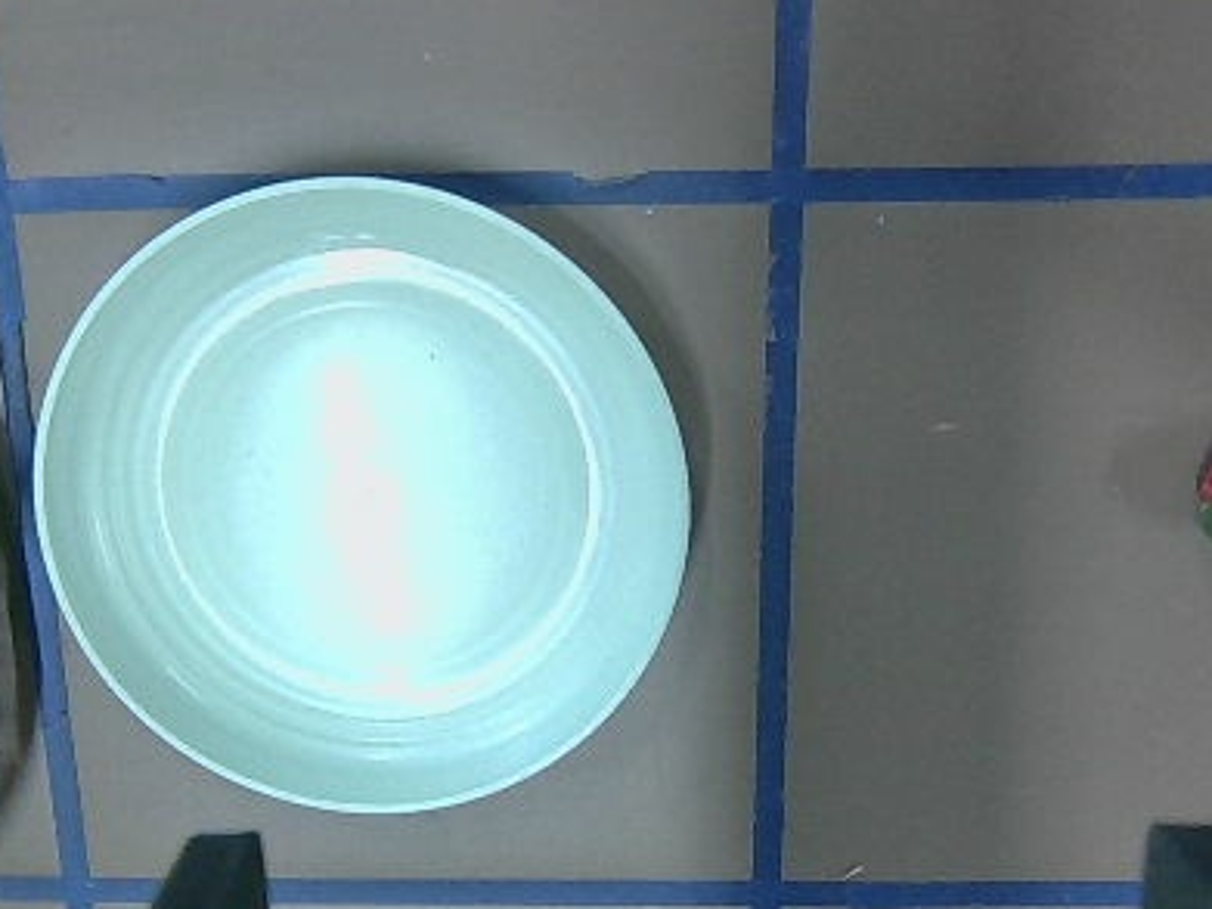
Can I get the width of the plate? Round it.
19 centimetres
